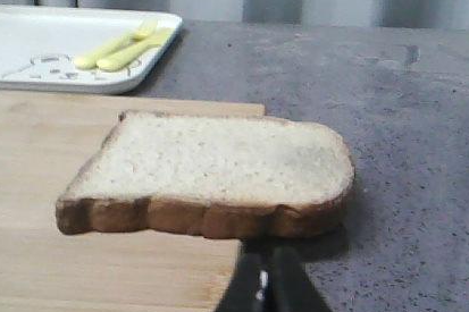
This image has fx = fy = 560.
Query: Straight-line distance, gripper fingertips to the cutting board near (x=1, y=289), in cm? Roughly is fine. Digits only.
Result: 15
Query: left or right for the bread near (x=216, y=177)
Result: left
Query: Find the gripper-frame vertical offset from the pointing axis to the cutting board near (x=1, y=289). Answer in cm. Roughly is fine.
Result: 6 down
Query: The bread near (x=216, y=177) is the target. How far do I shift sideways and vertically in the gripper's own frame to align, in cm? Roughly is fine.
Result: 3 left; 4 down
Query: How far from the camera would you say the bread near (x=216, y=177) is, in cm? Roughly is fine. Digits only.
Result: 28
